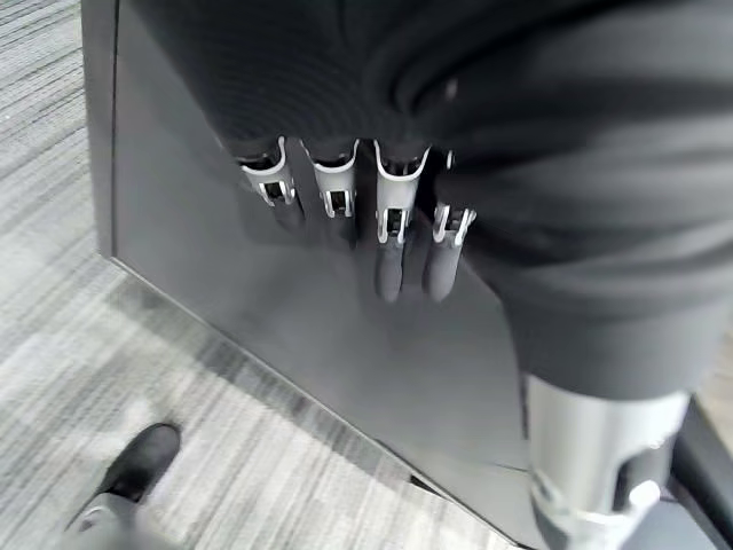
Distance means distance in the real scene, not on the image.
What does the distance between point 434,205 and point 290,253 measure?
110 millimetres

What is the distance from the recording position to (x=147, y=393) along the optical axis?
54.1 centimetres

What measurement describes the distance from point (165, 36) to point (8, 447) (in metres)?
0.62

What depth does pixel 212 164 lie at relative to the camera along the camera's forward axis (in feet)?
0.68

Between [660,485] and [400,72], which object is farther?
[660,485]

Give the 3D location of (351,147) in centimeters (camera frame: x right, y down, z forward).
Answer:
(-0.8, -5.1, 12.5)

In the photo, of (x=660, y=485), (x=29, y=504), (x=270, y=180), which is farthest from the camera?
(x=29, y=504)

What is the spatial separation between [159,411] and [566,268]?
629 millimetres

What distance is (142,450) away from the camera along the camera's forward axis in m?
0.50

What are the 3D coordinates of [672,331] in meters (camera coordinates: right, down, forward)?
(0.052, 0.007, 0.062)

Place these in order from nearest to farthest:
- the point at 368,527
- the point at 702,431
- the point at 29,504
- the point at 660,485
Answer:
1. the point at 660,485
2. the point at 702,431
3. the point at 29,504
4. the point at 368,527

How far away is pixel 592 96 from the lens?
46 millimetres

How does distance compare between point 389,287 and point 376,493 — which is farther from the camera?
point 376,493

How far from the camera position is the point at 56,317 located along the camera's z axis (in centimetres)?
49.9

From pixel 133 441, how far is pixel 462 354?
1.684 ft

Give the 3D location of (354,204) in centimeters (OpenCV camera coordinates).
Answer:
(-0.9, -4.1, 16.4)

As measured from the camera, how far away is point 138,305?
21.88 inches

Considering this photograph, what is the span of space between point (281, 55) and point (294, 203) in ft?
0.29

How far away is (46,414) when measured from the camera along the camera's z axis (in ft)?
1.55

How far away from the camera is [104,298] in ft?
1.75

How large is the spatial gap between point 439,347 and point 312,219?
0.11m

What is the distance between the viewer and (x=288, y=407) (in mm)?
655
